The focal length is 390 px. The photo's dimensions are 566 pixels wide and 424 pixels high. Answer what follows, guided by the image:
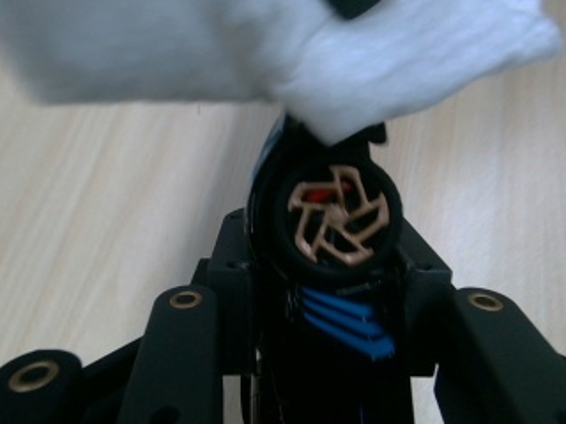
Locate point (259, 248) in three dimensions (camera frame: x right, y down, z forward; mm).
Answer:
(-5, 8, 80)

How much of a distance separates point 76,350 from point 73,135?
10.7 cm

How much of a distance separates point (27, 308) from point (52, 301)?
1.2cm

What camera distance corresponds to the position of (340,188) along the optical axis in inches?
3.16

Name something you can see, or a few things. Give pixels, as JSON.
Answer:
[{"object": "wipe", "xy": [397, 71]}]

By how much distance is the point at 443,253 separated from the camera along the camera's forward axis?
0.156m

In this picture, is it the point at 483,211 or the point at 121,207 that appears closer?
the point at 483,211

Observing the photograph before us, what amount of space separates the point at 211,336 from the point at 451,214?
130 mm

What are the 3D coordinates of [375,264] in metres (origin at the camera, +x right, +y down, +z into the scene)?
(0.018, 0.010, 0.077)

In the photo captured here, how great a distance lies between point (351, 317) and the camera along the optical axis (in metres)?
0.075

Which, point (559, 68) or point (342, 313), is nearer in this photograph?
point (342, 313)

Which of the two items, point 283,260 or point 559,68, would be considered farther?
point 559,68

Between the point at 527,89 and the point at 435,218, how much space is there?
0.076 metres

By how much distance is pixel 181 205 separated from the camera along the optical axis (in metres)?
0.177

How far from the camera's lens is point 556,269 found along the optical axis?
149mm

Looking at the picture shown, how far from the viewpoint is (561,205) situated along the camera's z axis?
6.14 inches

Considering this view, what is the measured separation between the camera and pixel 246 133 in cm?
18.5

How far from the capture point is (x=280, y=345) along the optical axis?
3.09 inches
